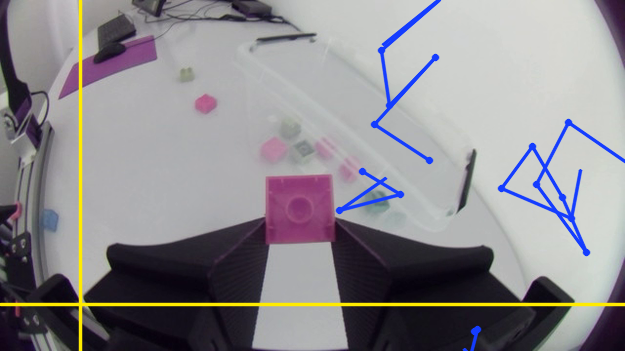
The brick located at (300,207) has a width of 30 millimeters.
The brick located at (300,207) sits 96 millimeters from the camera.
